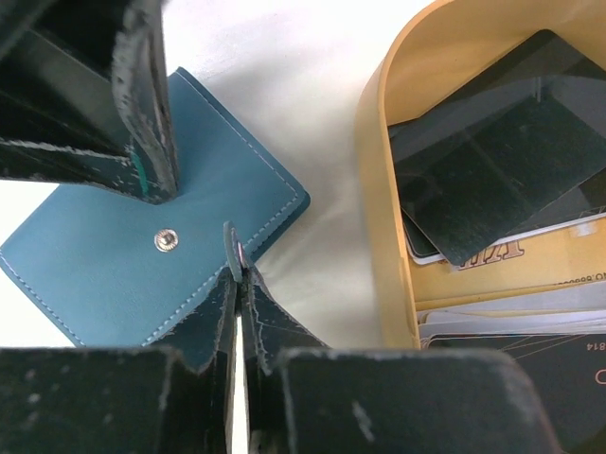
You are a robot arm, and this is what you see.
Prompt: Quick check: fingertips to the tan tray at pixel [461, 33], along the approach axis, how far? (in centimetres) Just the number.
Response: 6.9

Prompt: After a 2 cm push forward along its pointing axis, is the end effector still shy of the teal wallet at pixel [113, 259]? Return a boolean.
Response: false

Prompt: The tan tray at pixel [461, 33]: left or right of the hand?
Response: right

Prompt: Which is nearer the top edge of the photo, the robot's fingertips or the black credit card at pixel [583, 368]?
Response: the robot's fingertips

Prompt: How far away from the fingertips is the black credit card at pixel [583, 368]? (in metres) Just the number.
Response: 0.127

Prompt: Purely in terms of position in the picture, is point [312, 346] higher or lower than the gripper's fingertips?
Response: lower

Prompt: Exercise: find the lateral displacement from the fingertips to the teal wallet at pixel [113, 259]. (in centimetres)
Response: left: 4.8

